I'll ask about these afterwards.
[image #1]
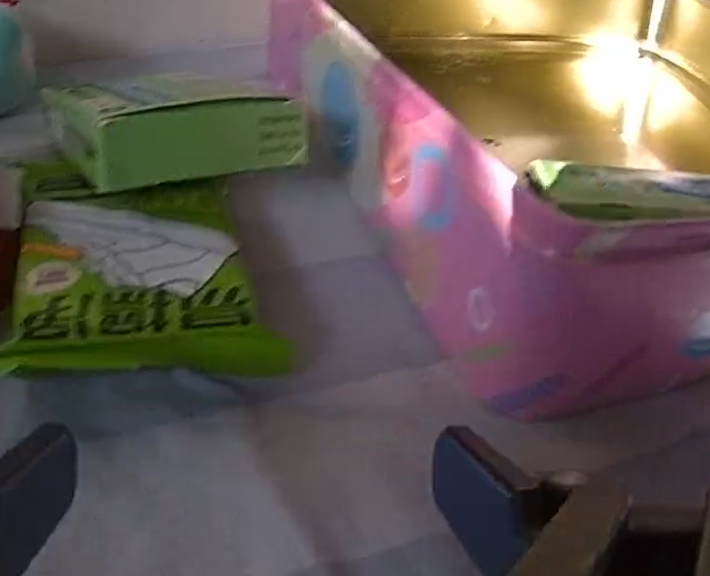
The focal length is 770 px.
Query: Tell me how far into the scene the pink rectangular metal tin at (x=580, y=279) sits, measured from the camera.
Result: 8.1 inches.
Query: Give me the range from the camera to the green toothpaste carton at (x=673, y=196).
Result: 8.3 inches.
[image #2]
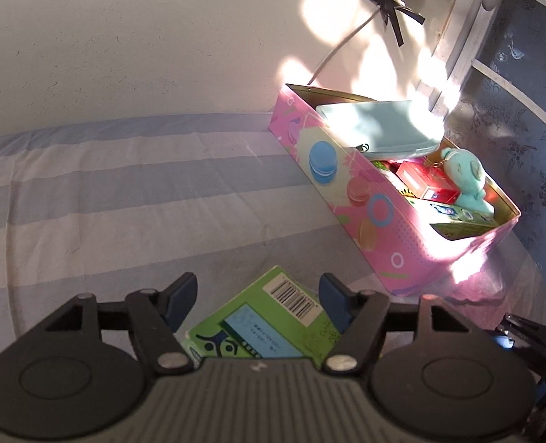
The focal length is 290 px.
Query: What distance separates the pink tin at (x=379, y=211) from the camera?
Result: 9.4 inches.
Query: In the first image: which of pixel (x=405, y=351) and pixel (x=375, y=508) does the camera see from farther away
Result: Pixel (x=405, y=351).
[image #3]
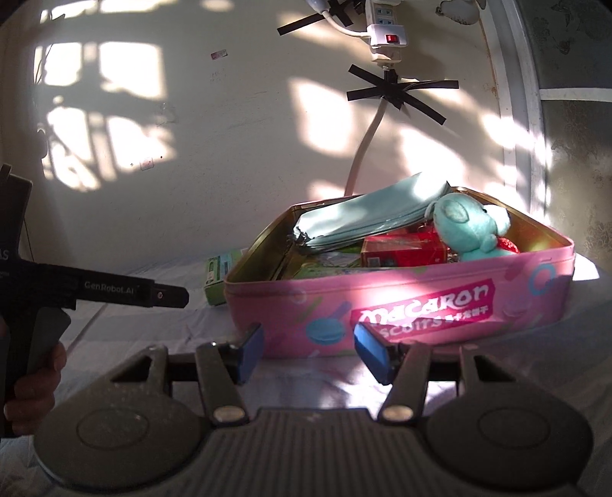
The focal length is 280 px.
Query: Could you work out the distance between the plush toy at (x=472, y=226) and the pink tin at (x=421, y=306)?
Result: 4.2 inches.
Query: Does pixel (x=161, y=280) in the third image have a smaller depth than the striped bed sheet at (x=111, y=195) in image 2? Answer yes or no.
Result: No.
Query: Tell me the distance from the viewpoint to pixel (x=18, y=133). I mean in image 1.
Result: 14.0 inches.
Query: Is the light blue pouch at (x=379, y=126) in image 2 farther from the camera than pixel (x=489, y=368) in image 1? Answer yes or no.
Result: Yes.
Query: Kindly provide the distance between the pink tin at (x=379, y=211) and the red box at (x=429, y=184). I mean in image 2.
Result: 5.3 inches.
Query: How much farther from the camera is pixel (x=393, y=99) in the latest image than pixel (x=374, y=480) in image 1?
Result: 9.4 inches.
